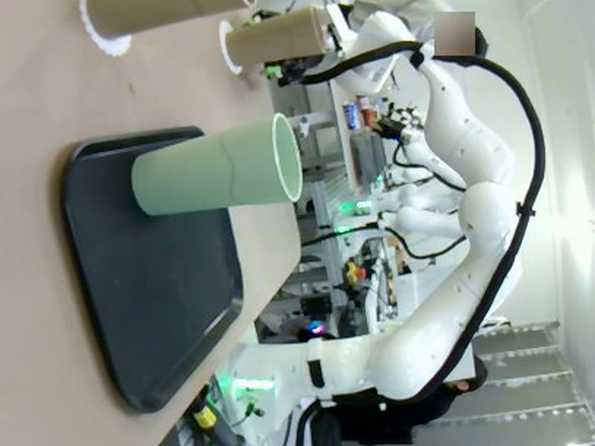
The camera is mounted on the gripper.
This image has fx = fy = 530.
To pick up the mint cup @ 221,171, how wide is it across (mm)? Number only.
71
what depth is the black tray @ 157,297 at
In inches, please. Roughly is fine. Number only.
22
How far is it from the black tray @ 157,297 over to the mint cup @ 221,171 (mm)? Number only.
152
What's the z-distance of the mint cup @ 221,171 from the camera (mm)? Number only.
486
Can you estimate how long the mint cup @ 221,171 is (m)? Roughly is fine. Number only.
0.17
